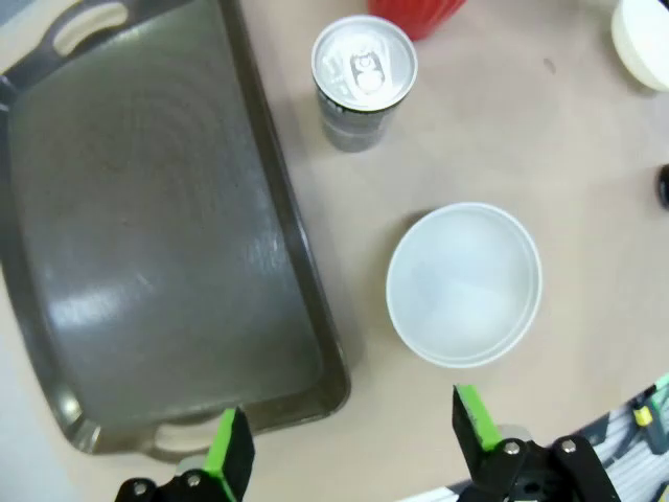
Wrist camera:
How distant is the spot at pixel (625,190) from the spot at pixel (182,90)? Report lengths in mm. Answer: I'd say 445 millimeters.
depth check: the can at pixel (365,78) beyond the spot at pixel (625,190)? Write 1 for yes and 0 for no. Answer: 0
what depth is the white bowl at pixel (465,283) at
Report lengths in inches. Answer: Somewhere near 10.4 inches.
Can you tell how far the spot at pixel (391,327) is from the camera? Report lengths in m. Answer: It's roughly 0.300 meters from the lens.
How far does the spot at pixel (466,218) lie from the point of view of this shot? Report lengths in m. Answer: I'd estimate 0.260 meters.
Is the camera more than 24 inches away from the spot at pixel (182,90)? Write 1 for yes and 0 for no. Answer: 0
